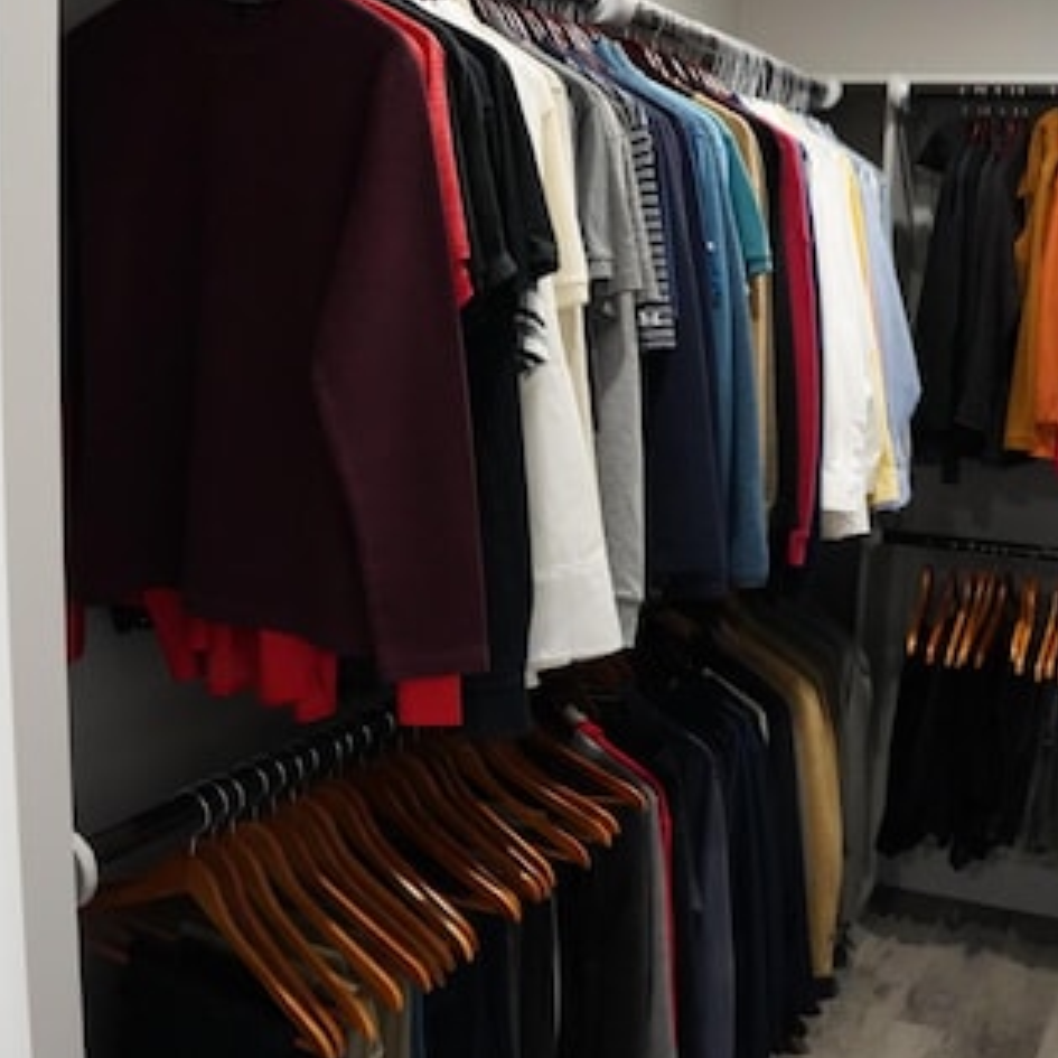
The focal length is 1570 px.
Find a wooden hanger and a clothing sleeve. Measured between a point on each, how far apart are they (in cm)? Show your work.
Wooden hanger: pixel (240, 945), depth ≈ 158.4 cm
Clothing sleeve: pixel (401, 401), depth ≈ 143.9 cm
Difference across the image ≈ 56.8 cm
Depth difference = 158.4 - 143.9 = 14.5 cm
Total distance = sqrt(difference across the image^2 + depth difference^2) = sqrt(56.8^2 + 14.5^2) = 58.6 cm
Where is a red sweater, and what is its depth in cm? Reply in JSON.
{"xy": [267, 324], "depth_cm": 147.8}
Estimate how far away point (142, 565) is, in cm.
155.9
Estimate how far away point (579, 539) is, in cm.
162.3
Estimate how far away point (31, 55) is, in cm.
97.8
